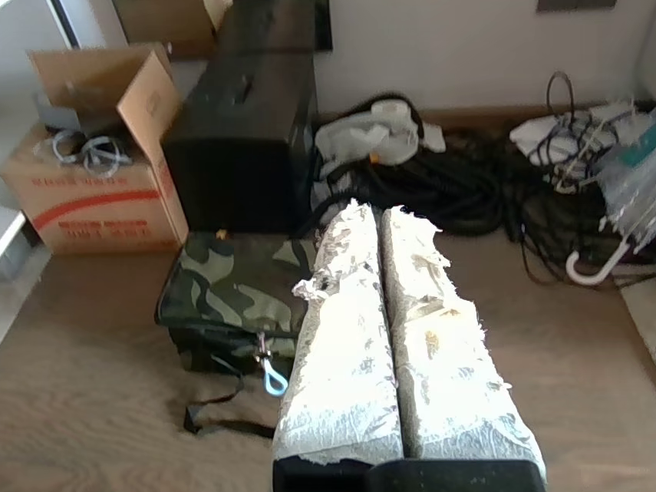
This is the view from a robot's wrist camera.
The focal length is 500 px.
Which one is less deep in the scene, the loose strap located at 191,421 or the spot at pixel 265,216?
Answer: the loose strap located at 191,421
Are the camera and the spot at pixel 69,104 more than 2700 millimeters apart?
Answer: no
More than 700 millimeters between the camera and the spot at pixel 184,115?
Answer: yes
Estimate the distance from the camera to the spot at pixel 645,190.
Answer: ~820 millimeters
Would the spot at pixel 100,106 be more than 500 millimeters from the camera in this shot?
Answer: yes
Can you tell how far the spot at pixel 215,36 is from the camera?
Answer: ~1360 millimeters
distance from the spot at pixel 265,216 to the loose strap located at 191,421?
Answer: ~460 millimeters
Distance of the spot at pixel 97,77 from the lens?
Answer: ~1096 millimeters
